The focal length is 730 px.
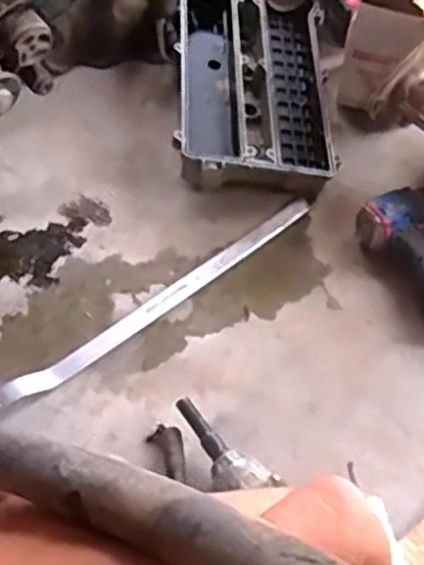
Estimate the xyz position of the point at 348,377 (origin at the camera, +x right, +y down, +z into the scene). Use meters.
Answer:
(0.151, 0.105, 0.798)

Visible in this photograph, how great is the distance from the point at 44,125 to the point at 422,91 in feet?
1.665

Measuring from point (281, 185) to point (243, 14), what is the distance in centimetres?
30.5

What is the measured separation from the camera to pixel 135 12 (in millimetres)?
1061

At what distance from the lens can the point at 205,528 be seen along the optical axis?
0.145 metres

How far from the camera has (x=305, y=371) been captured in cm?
80.7

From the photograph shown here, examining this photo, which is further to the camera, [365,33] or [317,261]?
[365,33]

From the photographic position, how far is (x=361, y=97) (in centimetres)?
101.3

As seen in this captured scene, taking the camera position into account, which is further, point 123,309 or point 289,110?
point 289,110

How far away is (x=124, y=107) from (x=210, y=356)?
41.4cm

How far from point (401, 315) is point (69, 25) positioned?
621mm

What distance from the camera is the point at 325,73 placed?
1.032 meters

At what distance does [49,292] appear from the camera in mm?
866

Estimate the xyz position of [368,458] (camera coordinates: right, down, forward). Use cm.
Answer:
(16.2, 18.2, 74.1)

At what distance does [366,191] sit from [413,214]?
0.140m

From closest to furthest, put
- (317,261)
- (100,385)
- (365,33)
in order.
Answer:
(100,385) < (317,261) < (365,33)

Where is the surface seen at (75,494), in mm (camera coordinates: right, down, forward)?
(-31, 48, 166)

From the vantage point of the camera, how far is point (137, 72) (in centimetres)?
107.9

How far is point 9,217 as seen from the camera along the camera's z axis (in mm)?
930

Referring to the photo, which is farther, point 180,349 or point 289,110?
point 289,110

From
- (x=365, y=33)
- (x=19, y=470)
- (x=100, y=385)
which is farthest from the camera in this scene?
(x=365, y=33)

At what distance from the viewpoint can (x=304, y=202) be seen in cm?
93.8

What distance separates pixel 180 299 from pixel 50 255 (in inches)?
6.69
